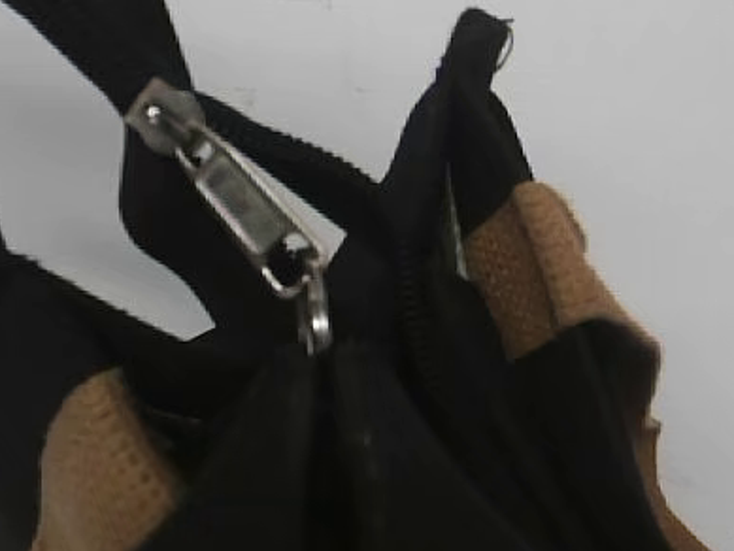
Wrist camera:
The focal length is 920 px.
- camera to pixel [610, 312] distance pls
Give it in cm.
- Pixel [610, 312] sits about 14.7 cm away.
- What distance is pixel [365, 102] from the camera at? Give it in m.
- Roughly 0.376 m.
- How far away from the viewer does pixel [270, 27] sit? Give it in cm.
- 38.7 cm.
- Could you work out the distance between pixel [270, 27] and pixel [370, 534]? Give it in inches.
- They're about 13.2 in apart.
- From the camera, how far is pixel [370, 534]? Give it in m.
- 0.079 m.
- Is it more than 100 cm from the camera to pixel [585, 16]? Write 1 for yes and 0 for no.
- 0
